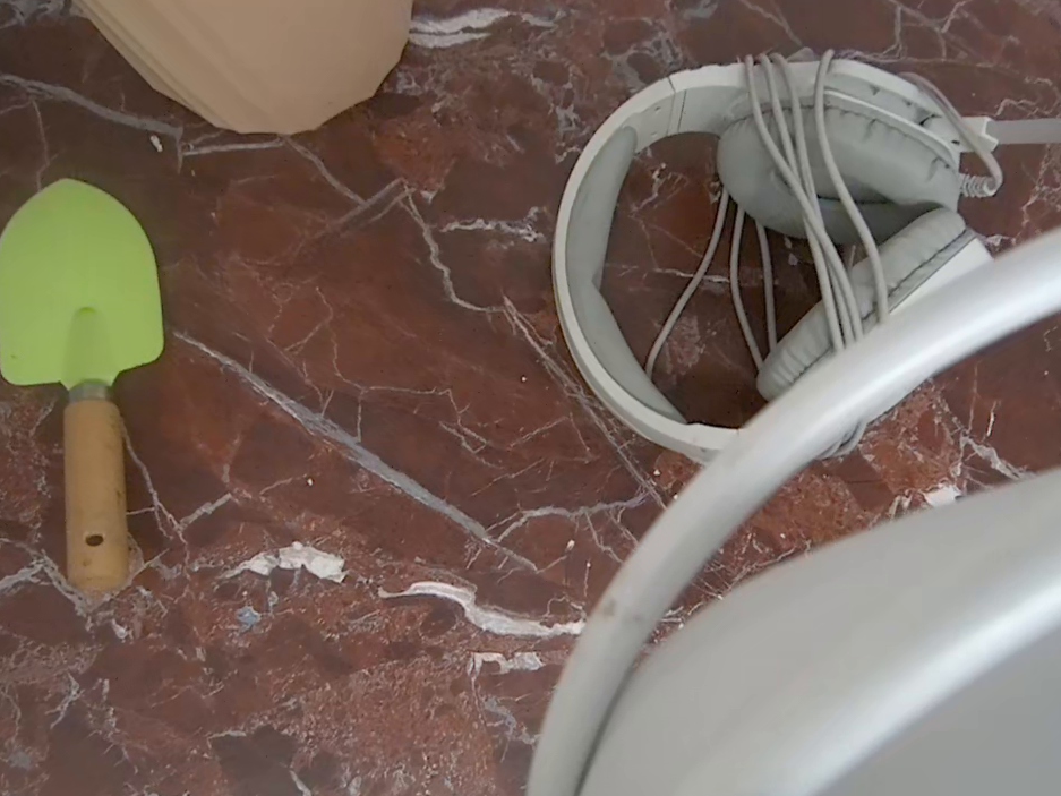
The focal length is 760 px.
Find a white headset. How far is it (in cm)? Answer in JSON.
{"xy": [843, 140], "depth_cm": 33.8}
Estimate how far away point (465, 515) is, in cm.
38.4
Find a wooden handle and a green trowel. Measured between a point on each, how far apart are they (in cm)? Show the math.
Wooden handle: at (95, 489), depth ≈ 33.3 cm
Green trowel: at (79, 330), depth ≈ 36.2 cm
Difference across the image ≈ 7.5 cm
Depth difference = 36.2 - 33.3 = 2.9 cm
Straight-line distance = sqrt(difference across the image^2 + depth difference^2) = sqrt(7.5^2 + 2.9^2) = 8.0 cm
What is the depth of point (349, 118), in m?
0.41
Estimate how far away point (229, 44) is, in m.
0.31
